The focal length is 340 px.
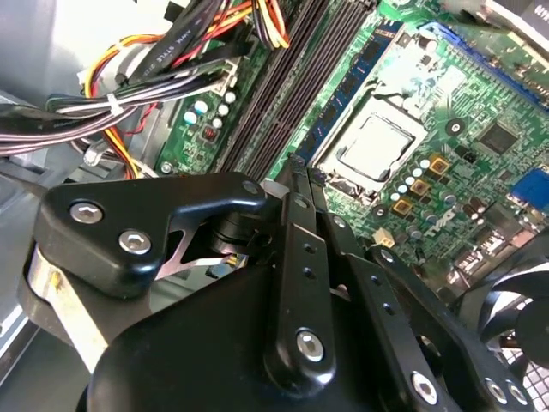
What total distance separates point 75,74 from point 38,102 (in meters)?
0.035

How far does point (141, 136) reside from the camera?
0.223 metres

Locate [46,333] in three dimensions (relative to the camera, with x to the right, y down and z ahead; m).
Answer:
(-0.141, 0.081, 0.210)

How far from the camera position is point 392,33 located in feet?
0.602

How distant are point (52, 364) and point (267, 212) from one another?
0.179 m

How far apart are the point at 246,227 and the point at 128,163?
0.125 m

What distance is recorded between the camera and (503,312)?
0.204m

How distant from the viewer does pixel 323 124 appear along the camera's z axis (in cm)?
21.0

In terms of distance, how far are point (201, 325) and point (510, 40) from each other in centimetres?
14.4

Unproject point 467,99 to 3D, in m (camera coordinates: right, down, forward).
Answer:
(0.117, -0.063, 0.203)

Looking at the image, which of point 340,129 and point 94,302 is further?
point 340,129

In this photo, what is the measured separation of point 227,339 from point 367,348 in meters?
0.032

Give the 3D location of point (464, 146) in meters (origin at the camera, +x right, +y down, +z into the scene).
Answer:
(0.124, -0.038, 0.219)

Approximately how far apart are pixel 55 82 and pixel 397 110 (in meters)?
0.218

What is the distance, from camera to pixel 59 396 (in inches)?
7.49

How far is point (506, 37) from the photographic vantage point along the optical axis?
12.3 centimetres

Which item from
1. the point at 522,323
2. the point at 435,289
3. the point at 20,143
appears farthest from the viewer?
the point at 435,289

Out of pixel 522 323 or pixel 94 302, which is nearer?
pixel 94 302

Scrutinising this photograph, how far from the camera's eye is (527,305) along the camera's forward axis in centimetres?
18.4

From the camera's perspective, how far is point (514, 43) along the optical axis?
124 mm

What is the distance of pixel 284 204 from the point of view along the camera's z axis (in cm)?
11.8

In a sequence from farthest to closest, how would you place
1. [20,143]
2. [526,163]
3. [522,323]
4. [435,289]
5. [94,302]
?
[435,289]
[526,163]
[522,323]
[20,143]
[94,302]
